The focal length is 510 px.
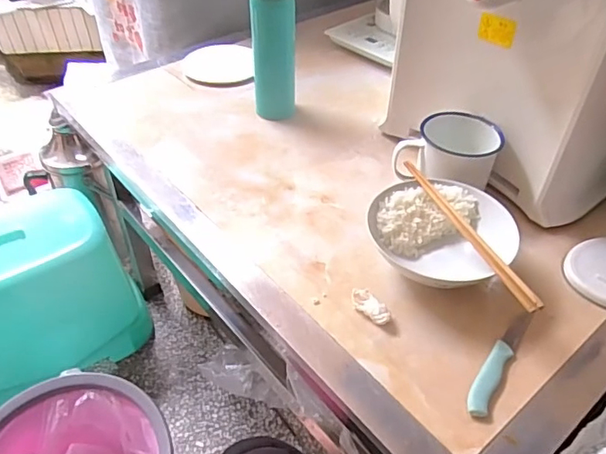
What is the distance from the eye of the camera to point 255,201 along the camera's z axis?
0.655 meters

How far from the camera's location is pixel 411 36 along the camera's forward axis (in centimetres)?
64.4

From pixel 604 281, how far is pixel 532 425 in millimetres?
192

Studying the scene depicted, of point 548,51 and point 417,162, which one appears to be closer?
point 548,51

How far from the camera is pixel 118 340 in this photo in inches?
42.07

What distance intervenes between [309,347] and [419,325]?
0.114 metres

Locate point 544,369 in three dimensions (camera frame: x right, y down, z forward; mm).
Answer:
(226, 133, 478)

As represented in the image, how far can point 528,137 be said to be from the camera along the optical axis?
1.937 ft

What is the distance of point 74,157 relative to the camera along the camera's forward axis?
1.071 meters

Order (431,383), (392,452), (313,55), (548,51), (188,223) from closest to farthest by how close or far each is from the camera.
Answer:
(392,452) < (431,383) < (548,51) < (188,223) < (313,55)

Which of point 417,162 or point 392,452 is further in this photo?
point 417,162

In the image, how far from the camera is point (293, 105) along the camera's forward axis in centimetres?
79.9

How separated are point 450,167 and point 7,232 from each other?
2.564 feet

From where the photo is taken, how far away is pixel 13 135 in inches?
68.66

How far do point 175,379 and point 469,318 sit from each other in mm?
719

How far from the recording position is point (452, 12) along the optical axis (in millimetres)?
588

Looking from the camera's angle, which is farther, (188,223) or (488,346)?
(188,223)

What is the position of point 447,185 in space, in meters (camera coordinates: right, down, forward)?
(0.165, -0.047, 0.583)

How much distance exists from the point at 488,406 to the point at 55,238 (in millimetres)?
807

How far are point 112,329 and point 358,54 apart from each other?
28.74 inches

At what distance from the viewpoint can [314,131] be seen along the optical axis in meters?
0.777

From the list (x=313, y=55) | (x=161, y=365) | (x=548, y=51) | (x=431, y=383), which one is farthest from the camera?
(x=161, y=365)

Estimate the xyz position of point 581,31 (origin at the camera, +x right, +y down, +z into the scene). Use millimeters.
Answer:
(265, -187, 487)
